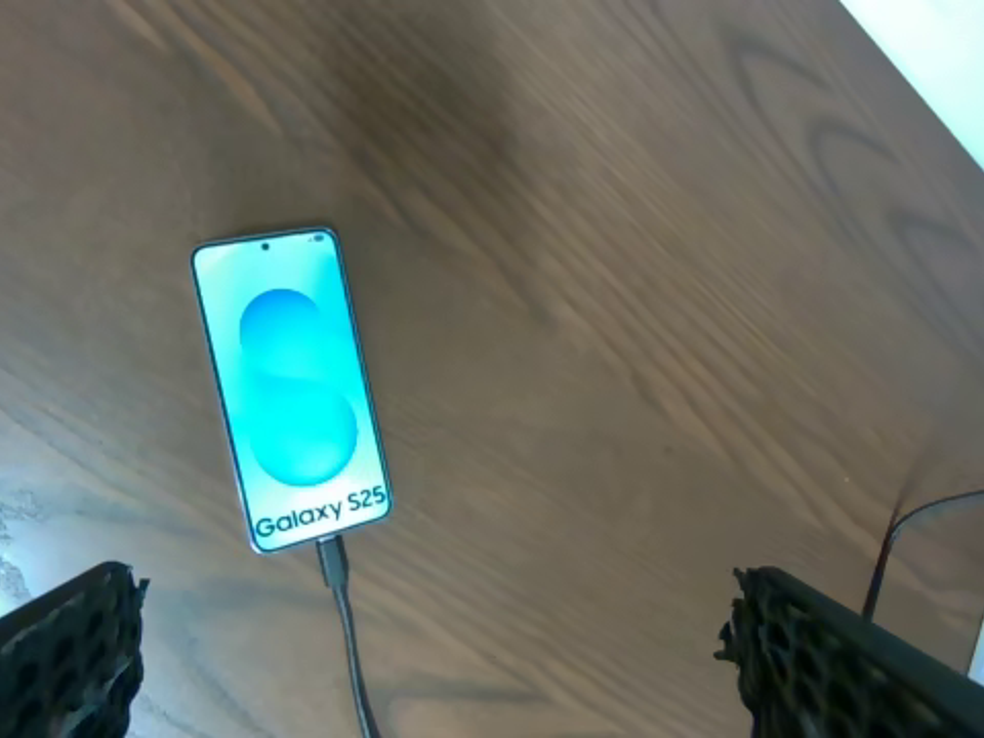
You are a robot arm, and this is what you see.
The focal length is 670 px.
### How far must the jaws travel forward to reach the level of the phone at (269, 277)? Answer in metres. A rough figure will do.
0.23 m

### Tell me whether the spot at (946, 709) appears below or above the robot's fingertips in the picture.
below

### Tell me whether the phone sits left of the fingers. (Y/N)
Y

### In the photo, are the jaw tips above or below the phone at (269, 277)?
below

